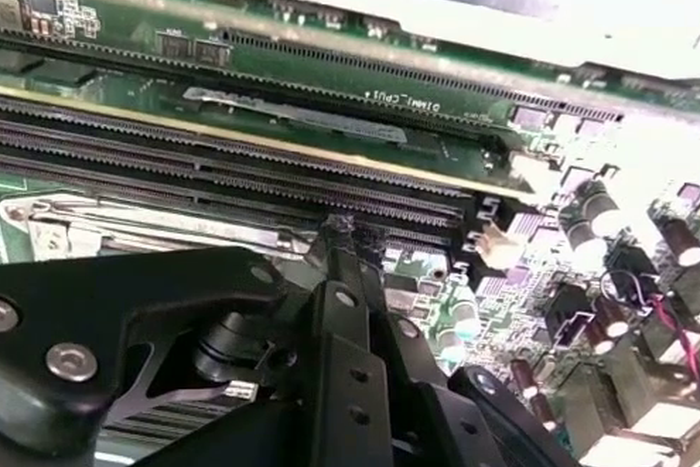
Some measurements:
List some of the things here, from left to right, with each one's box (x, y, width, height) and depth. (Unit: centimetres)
- cylindrical capacitor: [424, 255, 24, 25], 16.5 cm
- cylindrical capacitor: [436, 330, 31, 35], 17.6 cm
- cylindrical capacitor: [448, 300, 33, 41], 16.9 cm
- cylindrical capacitor: [509, 358, 30, 42], 18.6 cm
- cylindrical capacitor: [529, 393, 30, 39], 19.8 cm
- cylindrical capacitor: [566, 221, 41, 48], 14.7 cm
- cylindrical capacitor: [581, 184, 44, 52], 14.2 cm
- cylindrical capacitor: [584, 320, 30, 35], 16.5 cm
- cylindrical capacitor: [593, 294, 36, 46], 16.1 cm

